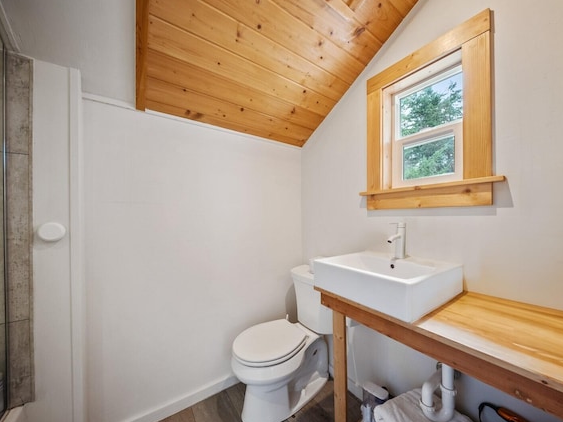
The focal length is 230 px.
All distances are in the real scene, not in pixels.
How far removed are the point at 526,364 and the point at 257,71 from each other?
5.17 feet

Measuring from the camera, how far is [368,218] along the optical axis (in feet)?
4.55

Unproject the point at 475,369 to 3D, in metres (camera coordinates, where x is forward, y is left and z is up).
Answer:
(0.58, -0.54, -0.44)

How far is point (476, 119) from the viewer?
93cm

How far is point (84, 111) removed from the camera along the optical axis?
3.98ft

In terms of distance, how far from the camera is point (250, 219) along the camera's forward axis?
1.69 m

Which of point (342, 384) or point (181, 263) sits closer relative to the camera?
point (342, 384)

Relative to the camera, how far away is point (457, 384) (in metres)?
0.97

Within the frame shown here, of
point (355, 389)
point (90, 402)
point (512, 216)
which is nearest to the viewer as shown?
point (512, 216)

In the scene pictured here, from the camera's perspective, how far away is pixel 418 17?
1159 millimetres

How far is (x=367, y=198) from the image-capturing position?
54.6 inches

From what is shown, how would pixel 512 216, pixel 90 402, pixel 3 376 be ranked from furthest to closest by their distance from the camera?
1. pixel 90 402
2. pixel 3 376
3. pixel 512 216

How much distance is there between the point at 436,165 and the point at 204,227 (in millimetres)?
1408

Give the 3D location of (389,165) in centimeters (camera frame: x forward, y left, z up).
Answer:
(133, -65, 27)

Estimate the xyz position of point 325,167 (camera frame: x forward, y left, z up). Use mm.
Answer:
(1697, -340, 325)

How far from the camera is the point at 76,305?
43.0 inches

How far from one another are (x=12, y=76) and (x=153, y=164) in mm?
592

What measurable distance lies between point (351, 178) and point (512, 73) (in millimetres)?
839

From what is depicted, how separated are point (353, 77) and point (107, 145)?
149cm

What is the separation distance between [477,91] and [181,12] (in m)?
1.31

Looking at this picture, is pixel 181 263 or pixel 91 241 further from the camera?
pixel 181 263

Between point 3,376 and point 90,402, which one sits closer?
point 3,376

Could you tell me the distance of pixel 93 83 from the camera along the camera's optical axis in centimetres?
120
